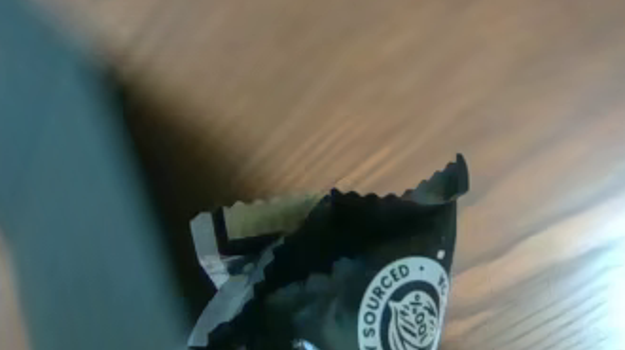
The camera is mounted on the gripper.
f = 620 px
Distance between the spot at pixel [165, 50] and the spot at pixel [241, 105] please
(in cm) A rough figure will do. 5
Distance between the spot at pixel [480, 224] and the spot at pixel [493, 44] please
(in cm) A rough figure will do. 7
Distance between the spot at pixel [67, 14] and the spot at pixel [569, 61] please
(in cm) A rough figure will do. 25
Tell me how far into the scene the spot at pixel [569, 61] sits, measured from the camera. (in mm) 209
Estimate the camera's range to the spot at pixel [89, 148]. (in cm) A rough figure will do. 32
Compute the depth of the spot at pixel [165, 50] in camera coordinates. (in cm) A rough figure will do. 30
